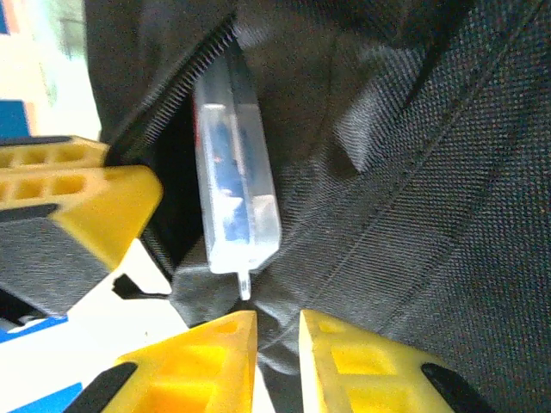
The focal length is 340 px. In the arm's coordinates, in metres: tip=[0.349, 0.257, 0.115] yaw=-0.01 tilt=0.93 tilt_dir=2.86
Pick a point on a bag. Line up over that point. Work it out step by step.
Bag: at (406, 109)
Going straight down, the gripper lands at: (368, 287)
Error right in the image ≈ 0.012 m
Error up in the image ≈ 0.058 m
Image right, in the arm's axes = (cos(yaw), sin(yaw)) = (cos(-0.01), sin(-0.01)) = (1.000, -0.010)
Image up, in the arm's axes = (-sin(yaw), cos(yaw)) = (0.010, 1.000)
Move = error right × image right + error up × image up = 0.012 × (1.000, -0.010) + 0.058 × (0.010, 1.000) = (0.013, 0.058) m
New position = tip + move = (0.349, 0.257) + (0.013, 0.058) = (0.362, 0.315) m
Length of the move = √(0.013² + 0.058²) = 0.059 m
Lined up before moving (within 0.02 m)? 0.059 ≥ 0.02, so no
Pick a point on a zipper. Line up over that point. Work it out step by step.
Zipper: at (139, 133)
Going straight down, the gripper lands at: (368, 287)
Error right in the image ≈ -0.053 m
Error up in the image ≈ 0.051 m
Image right, in the arm's axes = (cos(yaw), sin(yaw)) = (cos(-0.01), sin(-0.01)) = (1.000, -0.010)
Image up, in the arm's axes = (-sin(yaw), cos(yaw)) = (0.010, 1.000)
Move = error right × image right + error up × image up = -0.053 × (1.000, -0.010) + 0.051 × (0.010, 1.000) = (-0.052, 0.052) m
New position = tip + move = (0.349, 0.257) + (-0.052, 0.052) = (0.297, 0.309) m
Length of the move = √((-0.052)² + 0.052²) = 0.074 m
Lined up before moving (within 0.02 m)? 0.074 ≥ 0.02, so no
